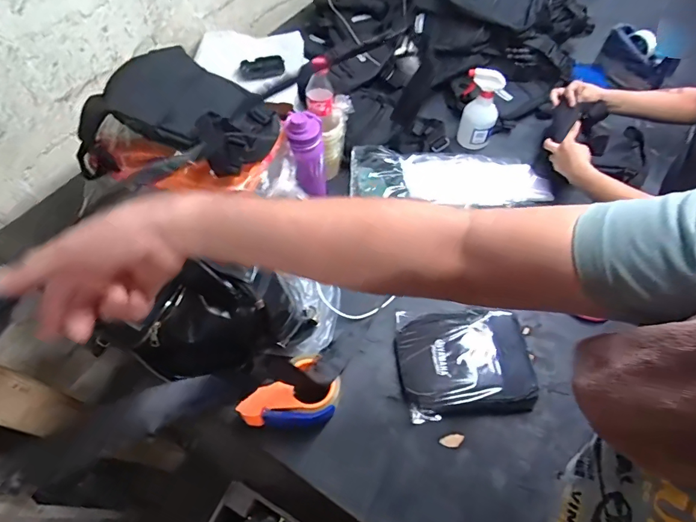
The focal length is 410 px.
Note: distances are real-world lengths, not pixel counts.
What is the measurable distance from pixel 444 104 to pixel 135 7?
79.3 centimetres

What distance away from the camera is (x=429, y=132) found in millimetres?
1013

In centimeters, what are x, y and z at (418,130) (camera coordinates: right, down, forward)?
(17.4, -31.9, 101.3)

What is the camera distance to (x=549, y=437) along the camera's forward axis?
2.179ft

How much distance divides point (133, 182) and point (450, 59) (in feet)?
2.848

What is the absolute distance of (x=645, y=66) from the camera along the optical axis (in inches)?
43.36

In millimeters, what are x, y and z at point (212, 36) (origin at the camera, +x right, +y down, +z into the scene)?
(-350, -577, 1065)

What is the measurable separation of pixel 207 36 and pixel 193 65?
1.397 ft

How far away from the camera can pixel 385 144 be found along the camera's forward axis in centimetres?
98.6

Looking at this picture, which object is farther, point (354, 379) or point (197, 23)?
point (197, 23)

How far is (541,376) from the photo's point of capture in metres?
0.728

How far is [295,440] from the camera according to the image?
2.154 feet

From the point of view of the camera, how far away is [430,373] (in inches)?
27.46

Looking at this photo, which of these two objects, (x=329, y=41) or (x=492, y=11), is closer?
(x=492, y=11)

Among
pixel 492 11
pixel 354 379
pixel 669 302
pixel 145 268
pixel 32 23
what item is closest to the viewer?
pixel 669 302

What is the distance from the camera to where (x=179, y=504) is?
124.4cm

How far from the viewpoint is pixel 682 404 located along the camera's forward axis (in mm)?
231

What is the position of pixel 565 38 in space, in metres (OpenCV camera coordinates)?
(0.621, -0.637, 1.182)

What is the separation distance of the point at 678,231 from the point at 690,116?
977mm

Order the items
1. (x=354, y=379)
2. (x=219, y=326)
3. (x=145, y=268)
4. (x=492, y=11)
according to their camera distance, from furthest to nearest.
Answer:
(x=492, y=11) → (x=354, y=379) → (x=219, y=326) → (x=145, y=268)

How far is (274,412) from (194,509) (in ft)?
2.940

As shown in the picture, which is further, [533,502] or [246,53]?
[246,53]

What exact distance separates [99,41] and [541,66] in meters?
1.049
